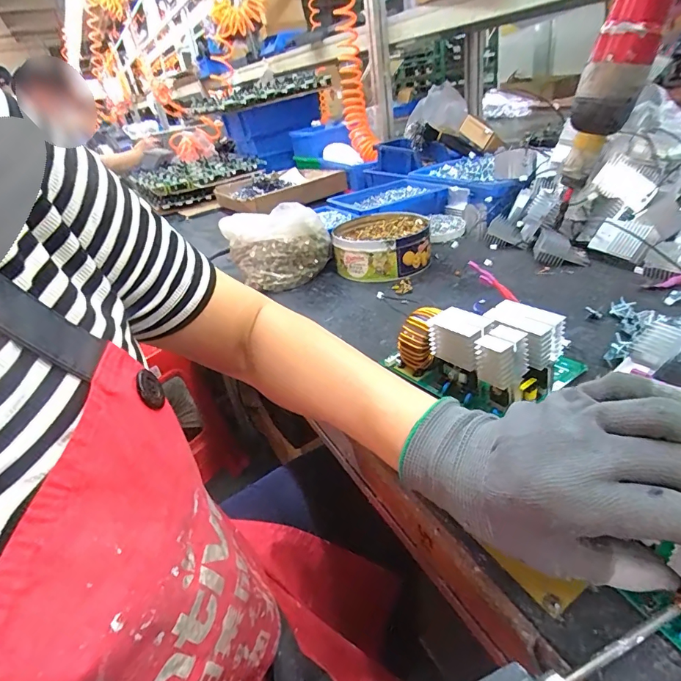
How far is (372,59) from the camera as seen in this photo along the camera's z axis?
1244 mm

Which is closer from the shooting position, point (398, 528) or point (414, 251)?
point (398, 528)

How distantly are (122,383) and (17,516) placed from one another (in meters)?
0.077

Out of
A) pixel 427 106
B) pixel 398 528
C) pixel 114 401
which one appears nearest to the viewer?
pixel 114 401

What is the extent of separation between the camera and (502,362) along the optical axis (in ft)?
1.067

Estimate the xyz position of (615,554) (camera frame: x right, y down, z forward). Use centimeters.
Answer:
(13.2, 10.2, 21.0)

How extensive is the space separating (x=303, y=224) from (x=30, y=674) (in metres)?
0.591

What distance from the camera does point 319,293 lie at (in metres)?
0.644

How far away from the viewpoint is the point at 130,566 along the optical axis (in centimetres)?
19.9

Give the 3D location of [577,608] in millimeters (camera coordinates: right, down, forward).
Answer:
(127, 144, 235)

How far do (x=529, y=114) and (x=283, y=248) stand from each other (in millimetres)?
1780

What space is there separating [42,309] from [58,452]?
7.0 centimetres

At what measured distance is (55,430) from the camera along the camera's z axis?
20.0 centimetres

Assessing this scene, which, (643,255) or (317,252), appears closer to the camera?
(643,255)

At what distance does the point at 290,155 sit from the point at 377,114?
0.328m

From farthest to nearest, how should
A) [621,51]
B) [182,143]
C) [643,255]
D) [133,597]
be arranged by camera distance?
1. [182,143]
2. [643,255]
3. [621,51]
4. [133,597]

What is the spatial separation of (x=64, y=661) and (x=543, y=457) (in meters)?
0.205

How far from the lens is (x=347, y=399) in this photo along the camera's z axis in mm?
305

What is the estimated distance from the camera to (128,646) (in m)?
0.188

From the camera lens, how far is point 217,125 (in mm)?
1792

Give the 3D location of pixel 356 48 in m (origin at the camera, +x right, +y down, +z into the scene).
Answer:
(0.044, -0.819, 1.234)

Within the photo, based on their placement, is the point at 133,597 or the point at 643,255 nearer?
the point at 133,597

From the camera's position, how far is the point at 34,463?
19.0cm
